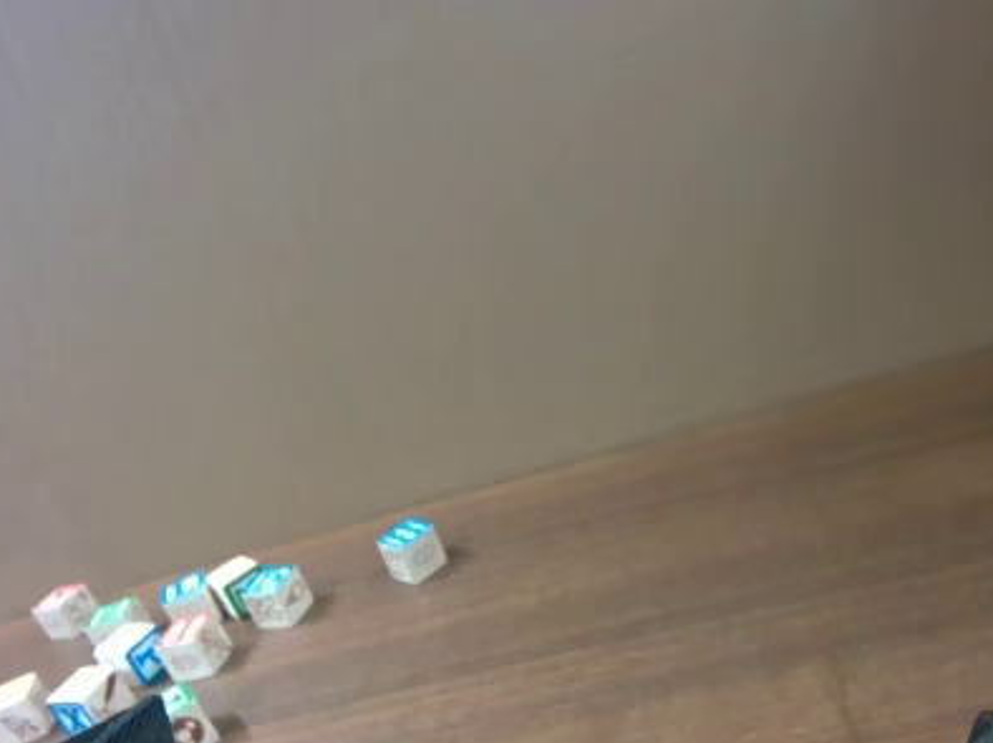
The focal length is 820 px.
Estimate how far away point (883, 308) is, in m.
0.599
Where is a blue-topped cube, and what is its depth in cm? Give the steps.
Location: (409, 547)
Edges: (398, 523), (425, 577)
Apparent span = sqrt((425 - 398)^2 + (577 - 523)^2) = 60 px
Real span ≈ 4.0 cm
Depth = focal length * real span / apparent span = 820 * 4.0 / 60 = 54.7 cm
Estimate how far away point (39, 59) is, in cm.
51.5
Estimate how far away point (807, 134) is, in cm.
54.6
